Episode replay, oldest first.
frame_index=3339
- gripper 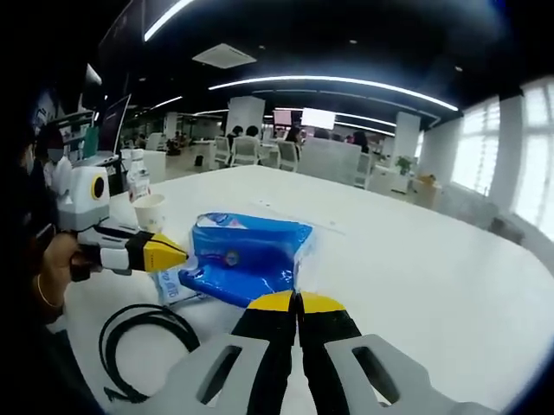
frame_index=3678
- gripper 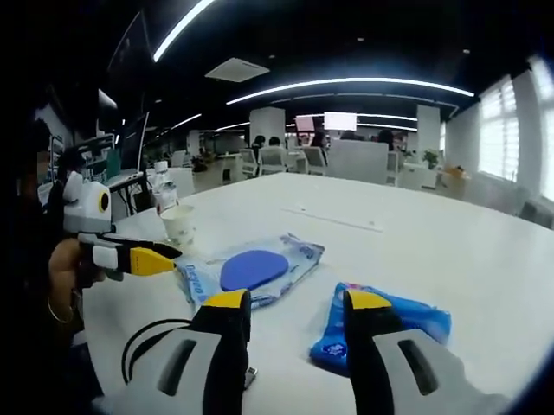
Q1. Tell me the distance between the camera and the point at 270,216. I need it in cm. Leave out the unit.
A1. 49.1

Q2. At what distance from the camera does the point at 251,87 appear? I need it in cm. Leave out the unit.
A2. 386.6

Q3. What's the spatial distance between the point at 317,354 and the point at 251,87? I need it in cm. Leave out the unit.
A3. 512.0

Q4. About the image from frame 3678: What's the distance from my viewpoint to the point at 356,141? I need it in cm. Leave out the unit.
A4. 127.5

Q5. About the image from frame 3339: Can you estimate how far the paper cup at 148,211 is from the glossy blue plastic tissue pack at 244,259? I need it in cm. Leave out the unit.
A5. 23.6

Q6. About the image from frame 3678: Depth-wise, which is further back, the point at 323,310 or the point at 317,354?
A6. point at 323,310

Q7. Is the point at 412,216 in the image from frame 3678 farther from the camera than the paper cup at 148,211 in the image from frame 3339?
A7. Yes

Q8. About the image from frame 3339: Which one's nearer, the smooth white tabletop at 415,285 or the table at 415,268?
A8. smooth white tabletop

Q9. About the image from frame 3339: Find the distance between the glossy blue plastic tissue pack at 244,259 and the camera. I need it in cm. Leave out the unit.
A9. 15.4

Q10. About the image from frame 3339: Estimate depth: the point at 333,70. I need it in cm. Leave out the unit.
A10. 296.5

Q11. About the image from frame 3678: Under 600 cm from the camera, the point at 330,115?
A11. Yes

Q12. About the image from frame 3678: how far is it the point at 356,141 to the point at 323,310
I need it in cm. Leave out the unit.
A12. 133.0

